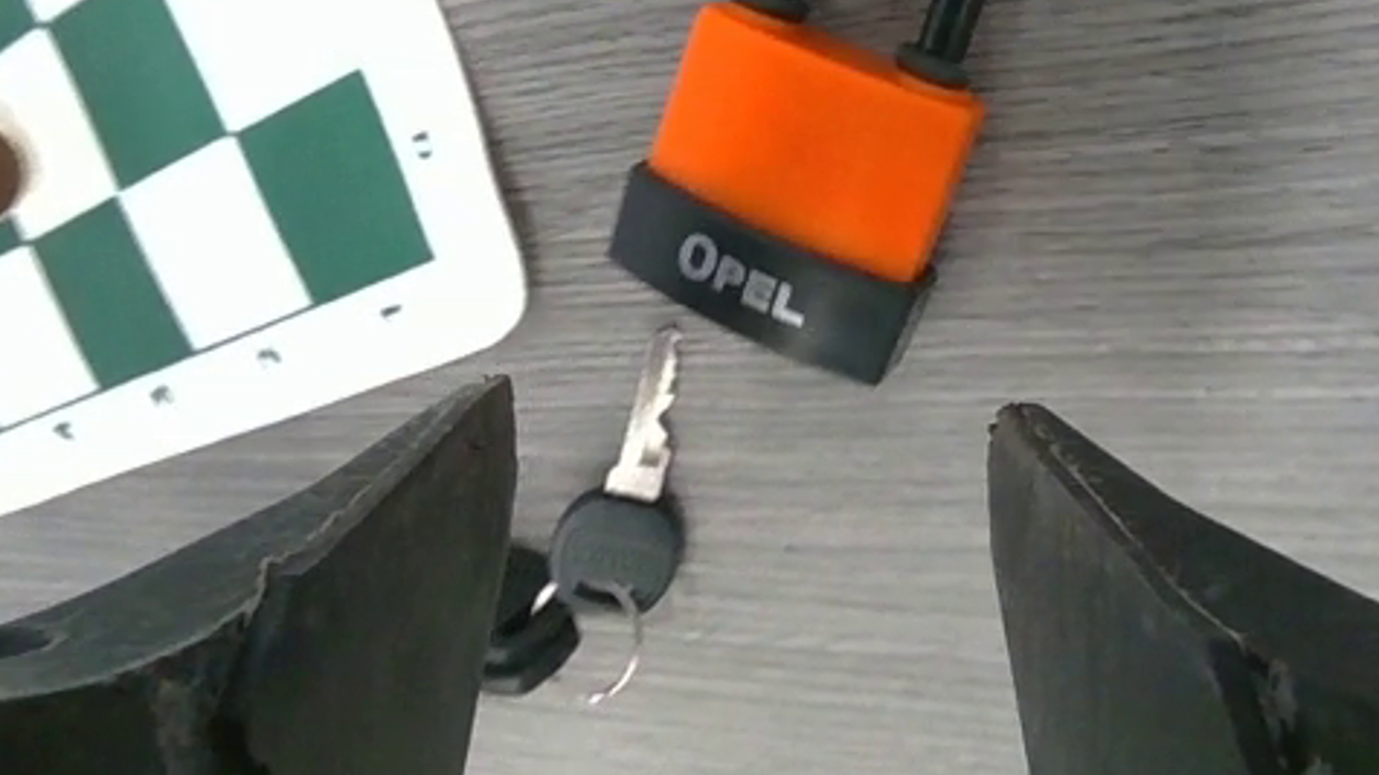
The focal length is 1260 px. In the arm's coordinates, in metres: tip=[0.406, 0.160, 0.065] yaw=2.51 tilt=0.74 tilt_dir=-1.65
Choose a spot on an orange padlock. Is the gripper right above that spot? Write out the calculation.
Orange padlock: at (805, 166)
Spot straight below the gripper: (836, 354)
Offset right in the image ≈ -0.004 m
Offset up in the image ≈ 0.026 m
Image right, in the arm's axes = (cos(yaw), sin(yaw)) = (cos(2.51), sin(2.51)) = (-0.807, 0.590)
Image up, in the arm's axes = (-sin(yaw), cos(yaw)) = (-0.590, -0.807)
Move = offset right × image right + offset up × image up = -0.004 × (-0.807, 0.590) + 0.026 × (-0.590, -0.807) = (-0.012, -0.023) m
Goal = tip + move = (0.406, 0.160) + (-0.012, -0.023) = (0.394, 0.137) m
Length of the move = √((-0.012)² + (-0.023)²) = 0.026 m
Lined up (within 0.02 m)? 0.026 ≥ 0.02, so no
